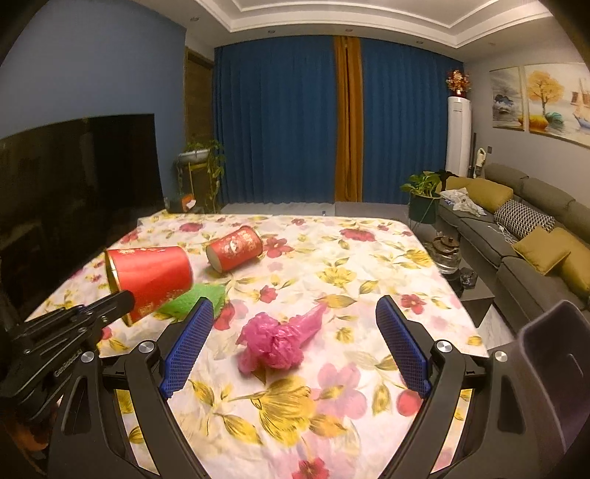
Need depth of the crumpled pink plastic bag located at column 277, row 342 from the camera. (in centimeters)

around 18.7 cm

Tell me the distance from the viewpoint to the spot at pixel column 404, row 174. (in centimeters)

around 273.5 cm

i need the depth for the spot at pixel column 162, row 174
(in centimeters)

around 171.2 cm

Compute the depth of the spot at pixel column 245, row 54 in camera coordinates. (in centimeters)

around 227.1 cm

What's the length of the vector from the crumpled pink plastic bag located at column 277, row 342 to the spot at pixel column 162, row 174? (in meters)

around 2.028 m

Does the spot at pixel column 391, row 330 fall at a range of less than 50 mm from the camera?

no

